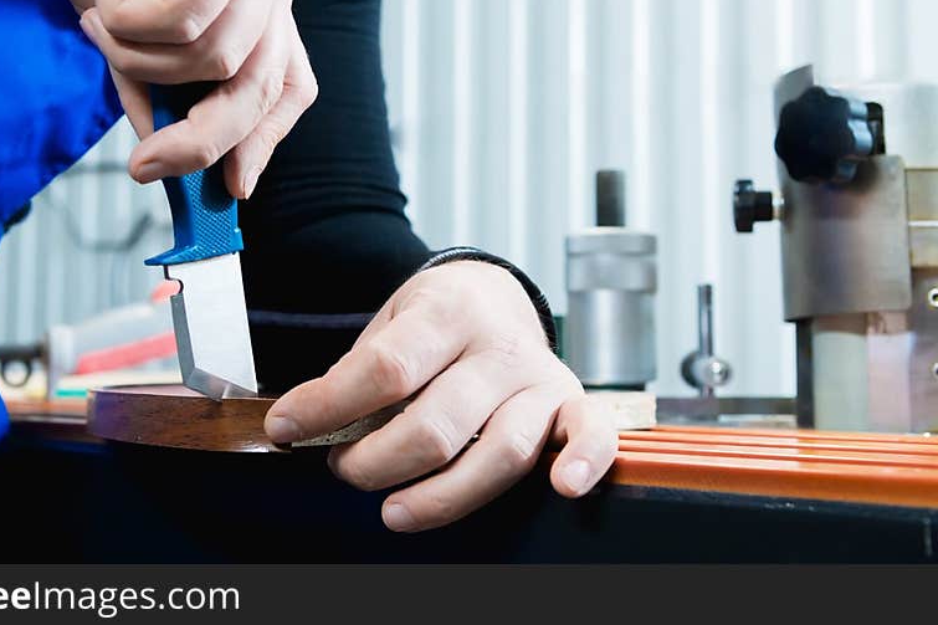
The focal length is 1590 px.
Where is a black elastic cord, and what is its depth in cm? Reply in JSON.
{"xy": [512, 271], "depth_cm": 89.5}
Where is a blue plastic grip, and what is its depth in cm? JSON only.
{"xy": [195, 193], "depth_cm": 76.1}
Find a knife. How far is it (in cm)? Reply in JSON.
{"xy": [205, 269], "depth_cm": 76.6}
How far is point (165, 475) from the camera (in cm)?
87.4
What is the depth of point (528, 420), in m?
0.738
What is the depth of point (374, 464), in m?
0.723
